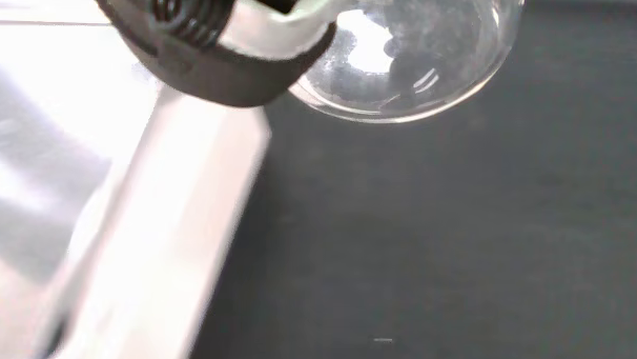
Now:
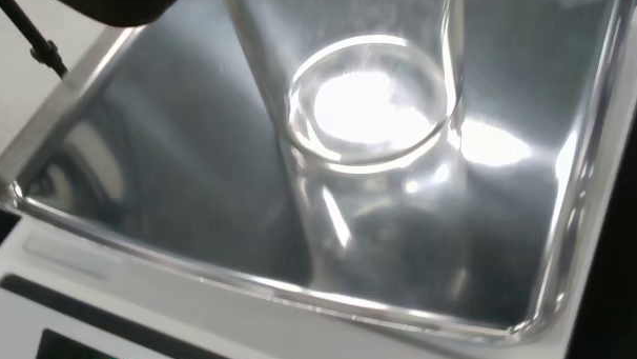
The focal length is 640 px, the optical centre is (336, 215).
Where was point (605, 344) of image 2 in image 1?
[209, 355]
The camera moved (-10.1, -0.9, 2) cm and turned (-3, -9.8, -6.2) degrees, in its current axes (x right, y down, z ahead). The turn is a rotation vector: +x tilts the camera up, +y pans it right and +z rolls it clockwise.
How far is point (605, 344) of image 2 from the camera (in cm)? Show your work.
Same point in image 1: (209, 355)
Lens distortion: small
Corrected for the turn = (209, 355) rotated by (3, 9.8, 6.2) degrees = (308, 310)
Shift in x = 308 − 605 = -297 px
Pixels from centre = 308 − 336 = -28 px
Depth = (focal length × move right − pixels from centre × move ahead) ÷ shift = (640 × (-10.1) − (-28) × 2) ÷ (-297) = (-6464 − (-56)) ÷ (-297) = -6408 ÷ (-297) = 21.6 cm
